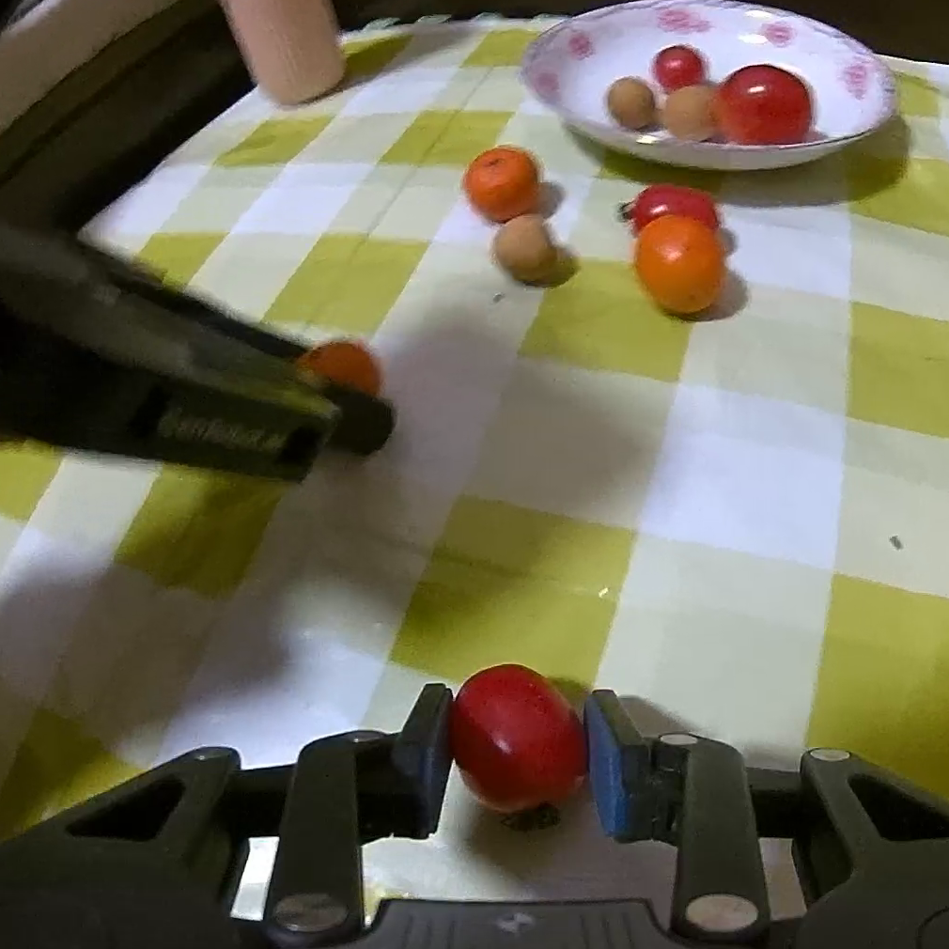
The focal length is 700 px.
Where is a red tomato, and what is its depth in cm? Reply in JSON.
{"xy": [518, 736], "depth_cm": 12.9}
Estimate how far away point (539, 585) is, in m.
0.197
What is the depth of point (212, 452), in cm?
12.4
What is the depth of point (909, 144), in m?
0.266
